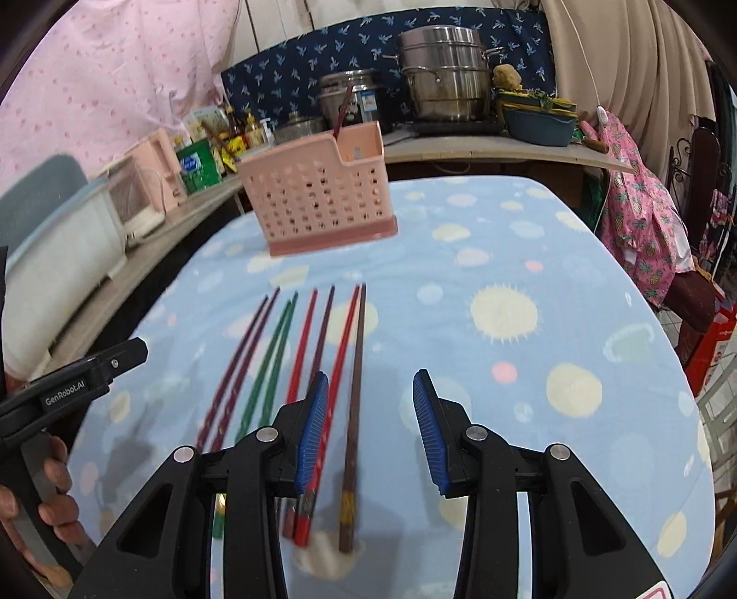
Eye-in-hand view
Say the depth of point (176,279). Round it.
43 cm

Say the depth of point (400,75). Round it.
87 cm

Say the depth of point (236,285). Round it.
36 cm

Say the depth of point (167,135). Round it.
52 cm

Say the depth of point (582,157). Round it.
50 cm

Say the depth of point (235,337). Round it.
28 cm

